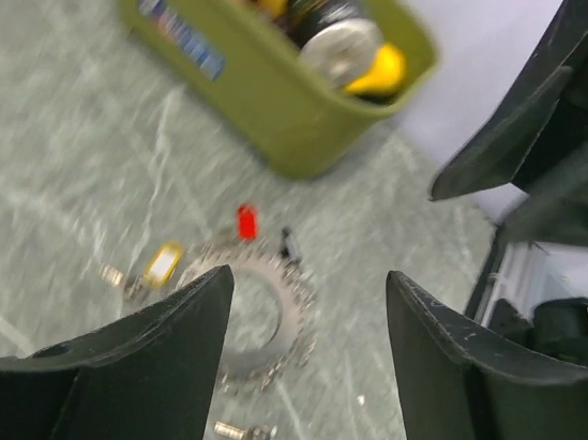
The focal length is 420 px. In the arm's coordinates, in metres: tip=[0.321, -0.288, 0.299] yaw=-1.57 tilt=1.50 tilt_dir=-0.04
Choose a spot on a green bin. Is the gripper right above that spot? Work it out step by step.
Green bin: at (298, 120)
Where the gripper would land: (159, 412)
Error right in the image ~ 0.058 m
Error up in the image ~ 0.275 m
Image right, in the arm's axes = (cos(yaw), sin(yaw)) = (cos(-1.57), sin(-1.57)) = (0.001, -1.000)
Image up, in the arm's axes = (-sin(yaw), cos(yaw)) = (1.000, 0.001)
Move = error right * image right + error up * image up = 0.058 * (0.001, -1.000) + 0.275 * (1.000, 0.001) = (0.275, -0.058) m
New position = tip + move = (0.321, -0.288) + (0.275, -0.058) = (0.596, -0.346) m
Length of the move = sqrt(0.275**2 + (-0.058)**2) = 0.281 m
Lined up (within 0.02 m)? 0.281 >= 0.02, so no
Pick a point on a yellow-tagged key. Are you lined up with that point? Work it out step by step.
Yellow-tagged key: at (160, 270)
Where the gripper would land: (159, 412)
Error right in the image ~ -0.029 m
Error up in the image ~ 0.125 m
Image right, in the arm's axes = (cos(yaw), sin(yaw)) = (cos(-1.57), sin(-1.57)) = (0.001, -1.000)
Image up, in the arm's axes = (-sin(yaw), cos(yaw)) = (1.000, 0.001)
Move = error right * image right + error up * image up = -0.029 * (0.001, -1.000) + 0.125 * (1.000, 0.001) = (0.125, 0.029) m
New position = tip + move = (0.321, -0.288) + (0.125, 0.029) = (0.446, -0.259) m
Length of the move = sqrt(0.125**2 + 0.029**2) = 0.128 m
Lined up (within 0.02 m)? 0.128 >= 0.02, so no
